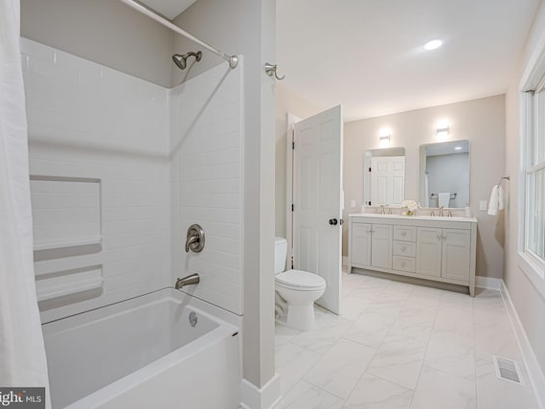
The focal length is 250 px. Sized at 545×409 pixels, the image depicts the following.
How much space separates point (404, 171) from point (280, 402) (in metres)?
3.34

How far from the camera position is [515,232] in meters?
2.13

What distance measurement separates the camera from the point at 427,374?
1540 mm

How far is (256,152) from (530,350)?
7.07ft

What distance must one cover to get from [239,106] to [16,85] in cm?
89

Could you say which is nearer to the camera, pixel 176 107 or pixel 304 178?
pixel 176 107

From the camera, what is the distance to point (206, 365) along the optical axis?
3.97ft

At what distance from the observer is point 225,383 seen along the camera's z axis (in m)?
1.31

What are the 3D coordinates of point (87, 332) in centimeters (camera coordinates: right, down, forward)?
(-103, 72, 145)

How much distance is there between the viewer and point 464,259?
2.76 meters

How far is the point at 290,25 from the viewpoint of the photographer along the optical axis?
1.88m

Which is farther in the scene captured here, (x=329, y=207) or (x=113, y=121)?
(x=329, y=207)

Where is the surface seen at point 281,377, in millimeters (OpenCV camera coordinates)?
(61, 1100, 1574)

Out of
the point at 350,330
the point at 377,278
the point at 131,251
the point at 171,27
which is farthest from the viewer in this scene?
the point at 377,278

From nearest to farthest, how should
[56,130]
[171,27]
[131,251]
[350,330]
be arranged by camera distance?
[171,27]
[56,130]
[131,251]
[350,330]

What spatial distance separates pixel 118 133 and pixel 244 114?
0.85m

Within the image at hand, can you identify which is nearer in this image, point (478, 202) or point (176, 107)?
point (176, 107)

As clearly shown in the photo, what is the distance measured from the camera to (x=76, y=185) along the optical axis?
147 centimetres

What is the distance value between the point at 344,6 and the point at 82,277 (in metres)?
2.36

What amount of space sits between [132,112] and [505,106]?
3926 millimetres

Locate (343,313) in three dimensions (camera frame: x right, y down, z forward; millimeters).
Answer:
(708, 1078, 2416)

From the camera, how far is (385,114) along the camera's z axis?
3744 mm

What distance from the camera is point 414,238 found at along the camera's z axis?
309cm
